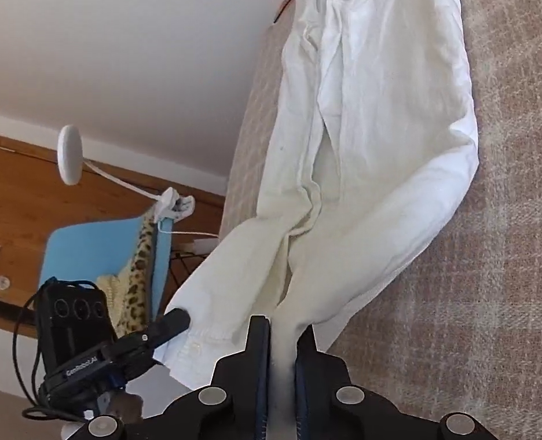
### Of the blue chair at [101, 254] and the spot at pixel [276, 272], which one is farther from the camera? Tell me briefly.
The blue chair at [101, 254] is farther.

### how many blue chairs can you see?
just one

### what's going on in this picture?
a black gripper is at a piece of white cloth hanging over the edge of a brownish woven surface, with a blue chair and wooden floor off to the left.

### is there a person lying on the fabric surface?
no, there's nobody lying there.

